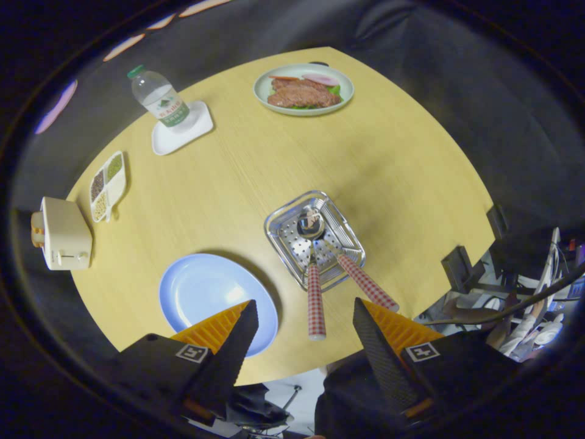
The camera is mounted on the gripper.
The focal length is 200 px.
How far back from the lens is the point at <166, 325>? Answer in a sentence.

Along the camera's viewing axis, the point at <166, 325> is 288 mm out.

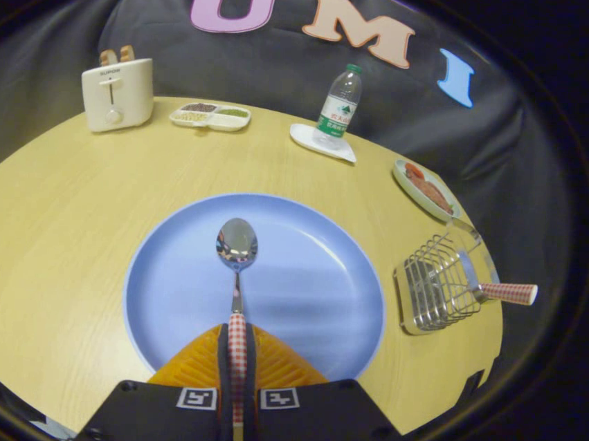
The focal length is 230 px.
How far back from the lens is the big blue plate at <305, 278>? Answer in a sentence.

Along the camera's viewing axis, the big blue plate at <305, 278> is 199 mm out.

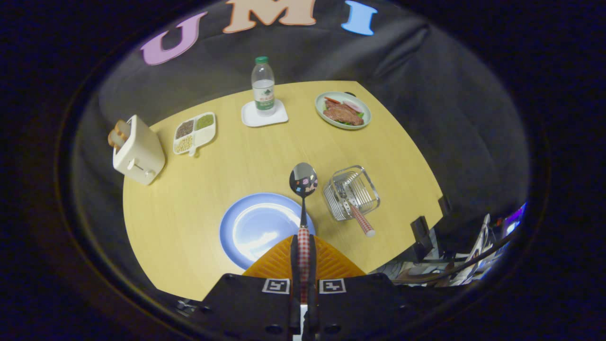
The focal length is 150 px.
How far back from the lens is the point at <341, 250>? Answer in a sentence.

Along the camera's viewing axis, the point at <341, 250> is 318 mm out.

